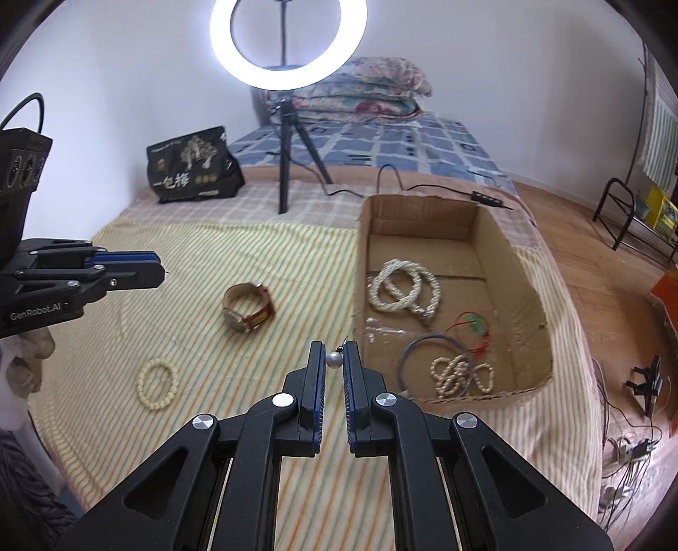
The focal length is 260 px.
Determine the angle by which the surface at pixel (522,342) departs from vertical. 12 deg
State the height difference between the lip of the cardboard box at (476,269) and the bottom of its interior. 2 inches
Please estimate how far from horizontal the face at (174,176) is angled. 68 deg
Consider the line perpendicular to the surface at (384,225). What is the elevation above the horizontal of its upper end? 16 deg
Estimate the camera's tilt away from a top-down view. 45 deg
